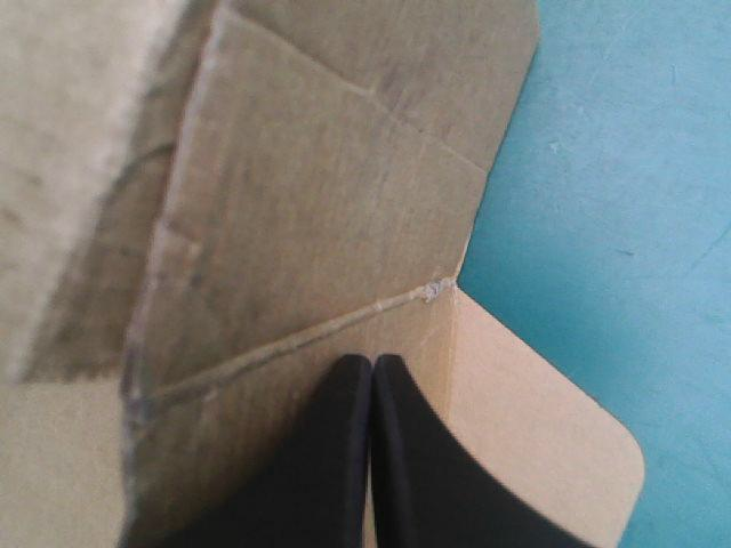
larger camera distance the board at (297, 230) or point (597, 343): Point (597, 343).
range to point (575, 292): 214 millimetres.
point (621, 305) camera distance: 210 millimetres.
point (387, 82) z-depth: 108 millimetres.
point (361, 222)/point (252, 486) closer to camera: Point (252, 486).
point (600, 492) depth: 211 millimetres.
